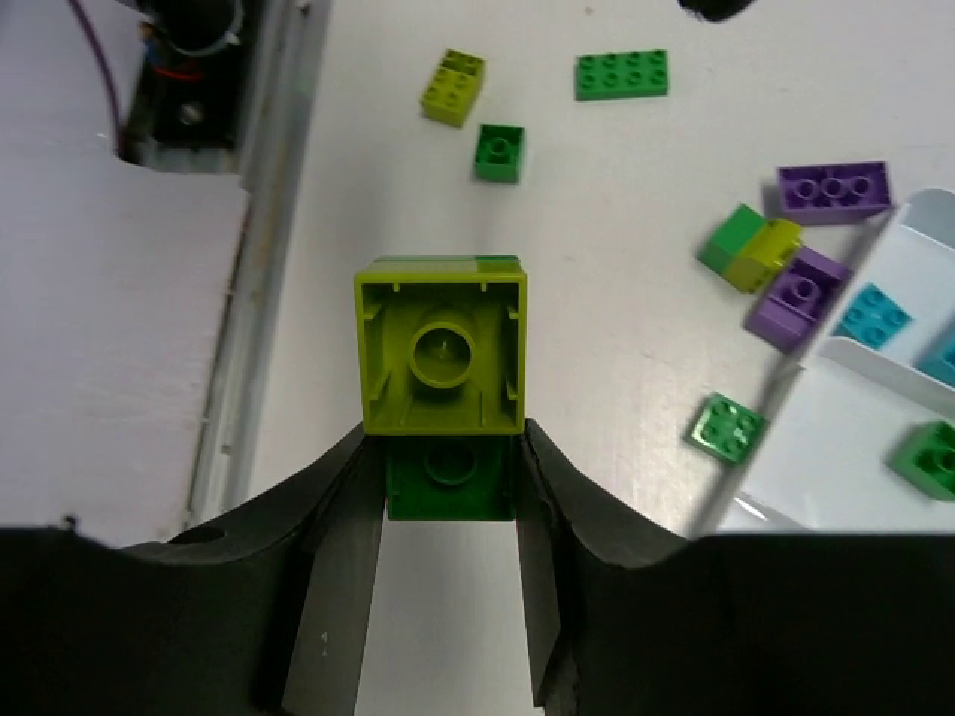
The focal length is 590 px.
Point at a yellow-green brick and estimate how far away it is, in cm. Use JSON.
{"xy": [452, 90], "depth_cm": 41.6}
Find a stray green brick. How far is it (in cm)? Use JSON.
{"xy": [727, 428], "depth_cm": 33.9}
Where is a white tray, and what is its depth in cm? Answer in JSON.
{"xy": [843, 403], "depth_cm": 34.5}
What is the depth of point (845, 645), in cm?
3.0
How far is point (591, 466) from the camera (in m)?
0.363
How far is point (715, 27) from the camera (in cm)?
41.8
